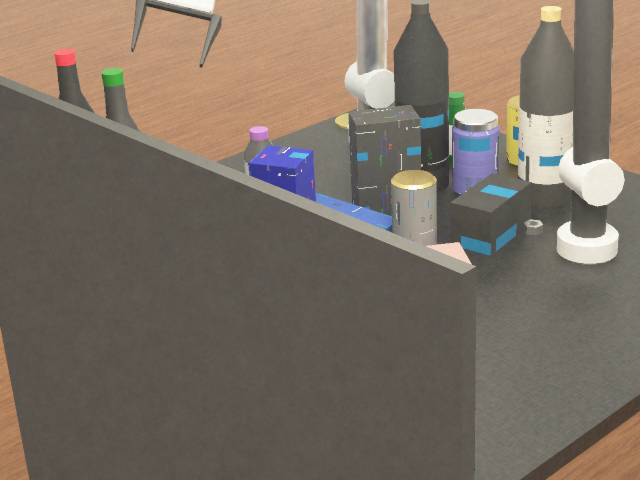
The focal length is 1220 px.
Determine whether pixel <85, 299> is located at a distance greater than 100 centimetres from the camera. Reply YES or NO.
YES
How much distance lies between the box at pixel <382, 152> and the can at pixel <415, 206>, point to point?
about 16 centimetres
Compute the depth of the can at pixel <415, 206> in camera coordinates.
about 176 centimetres
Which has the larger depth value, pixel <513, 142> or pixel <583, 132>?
pixel <513, 142>
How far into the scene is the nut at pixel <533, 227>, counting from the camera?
about 186 centimetres
